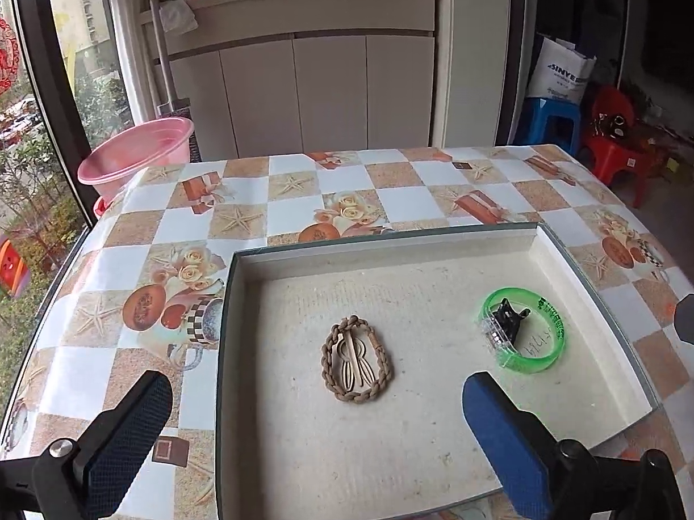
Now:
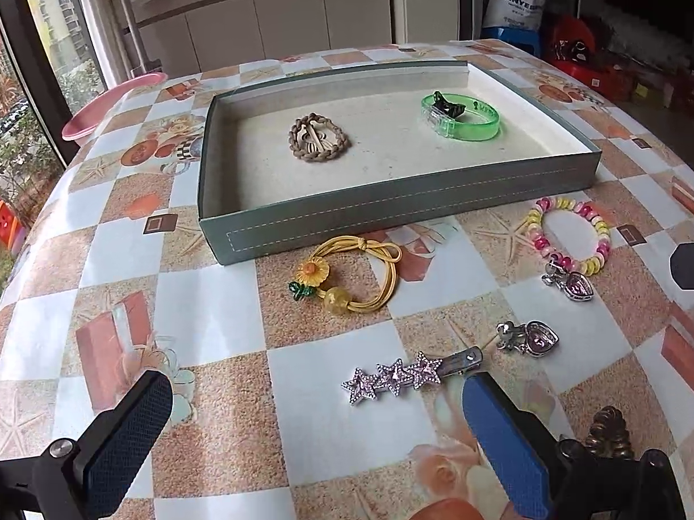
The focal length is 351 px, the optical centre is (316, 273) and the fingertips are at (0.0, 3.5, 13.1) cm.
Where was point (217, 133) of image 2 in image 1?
[236, 318]
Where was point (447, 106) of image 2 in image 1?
[509, 318]
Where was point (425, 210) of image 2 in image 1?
[460, 500]
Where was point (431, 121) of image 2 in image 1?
[489, 339]
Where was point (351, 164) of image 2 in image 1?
[390, 413]
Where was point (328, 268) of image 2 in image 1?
out of view
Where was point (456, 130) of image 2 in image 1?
[515, 363]
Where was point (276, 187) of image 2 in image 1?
[303, 433]
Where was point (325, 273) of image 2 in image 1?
out of view
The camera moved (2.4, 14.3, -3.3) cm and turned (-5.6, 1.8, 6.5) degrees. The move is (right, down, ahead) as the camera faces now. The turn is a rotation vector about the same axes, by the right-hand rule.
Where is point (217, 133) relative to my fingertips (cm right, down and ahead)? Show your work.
Same point in image 1: (236, 318)
Lens distortion: too large to triangulate
Depth by eye ≈ 28.8 cm
Right of the camera ≈ -8.9 cm
Down from the camera ≈ -12.6 cm
Offset = (right, down, depth) - fingertips = (-8.9, -12.6, 28.8) - (0.0, 3.5, 13.1) = (-8.9, -16.1, 15.7) cm
Would closing now pinch that exact spot? no
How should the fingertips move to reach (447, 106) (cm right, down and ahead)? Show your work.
Same point in image 1: (509, 318)
Lens distortion: too large to triangulate
Depth by eye ≈ 26.9 cm
Right of the camera ≈ 11.5 cm
Down from the camera ≈ -14.7 cm
Offset = (right, down, depth) - fingertips = (11.5, -14.7, 26.9) - (0.0, 3.5, 13.1) = (11.5, -18.2, 13.8) cm
Would closing now pinch that exact spot? no
